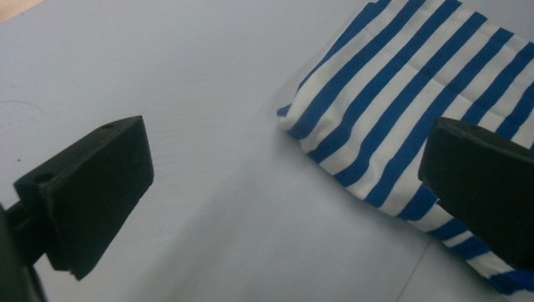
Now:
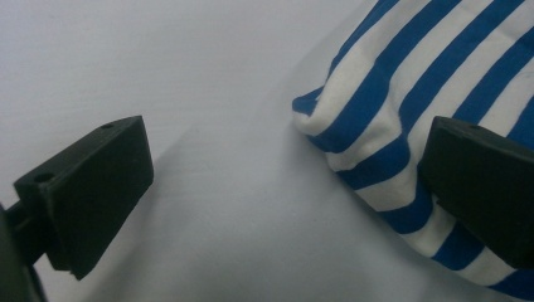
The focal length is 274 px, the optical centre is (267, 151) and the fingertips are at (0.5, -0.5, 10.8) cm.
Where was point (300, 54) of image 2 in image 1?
[281, 81]
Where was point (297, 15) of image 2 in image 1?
[278, 55]
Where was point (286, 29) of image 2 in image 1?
[271, 64]
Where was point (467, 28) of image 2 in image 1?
[389, 63]
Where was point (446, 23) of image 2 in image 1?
[375, 60]
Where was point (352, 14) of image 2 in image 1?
[315, 53]
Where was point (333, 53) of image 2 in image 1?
[300, 80]
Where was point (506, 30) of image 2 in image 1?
[413, 64]
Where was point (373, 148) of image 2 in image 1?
[324, 134]
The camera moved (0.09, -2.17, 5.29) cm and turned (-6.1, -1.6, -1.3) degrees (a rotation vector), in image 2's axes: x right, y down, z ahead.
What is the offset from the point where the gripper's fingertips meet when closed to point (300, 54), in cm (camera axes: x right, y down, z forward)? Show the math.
Match in image 1: (281, 81)
Lens distortion: small
Without the rotation = (281, 81) rotated by (6.1, 1.6, 1.3) degrees = (291, 49)
Disparity in x = 291 - 300 = -9 px, too small to triangulate
Depth ≈ 12.3 cm
Right of the camera = (x - centre x) · depth / focal length = (300 - 267) · 12.3 / 274 = 1.5 cm
Down from the camera = (y - centre y) · depth / focal length = (54 - 151) · 12.3 / 274 = -4.4 cm
Offset = (right, down, depth) - fingertips = (1.5, -4.4, 12.3) - (0.5, -0.5, 10.8) = (1.0, -3.9, 1.5) cm
Between the fingers? no
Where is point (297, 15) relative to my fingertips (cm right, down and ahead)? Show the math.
Match in image 1: (278, 55)
Lens distortion: small
Without the rotation = (278, 55) rotated by (6.1, 1.6, 1.3) degrees = (289, 21)
Disparity in x = 289 - 297 = -8 px, too small to triangulate
Depth ≈ 13.0 cm
Right of the camera = (x - centre x) · depth / focal length = (297 - 267) · 13.0 / 274 = 1.4 cm
Down from the camera = (y - centre y) · depth / focal length = (15 - 151) · 13.0 / 274 = -6.5 cm
Offset = (right, down, depth) - fingertips = (1.4, -6.5, 13.0) - (0.5, -0.5, 10.8) = (0.9, -6.0, 2.2) cm
Between the fingers? no
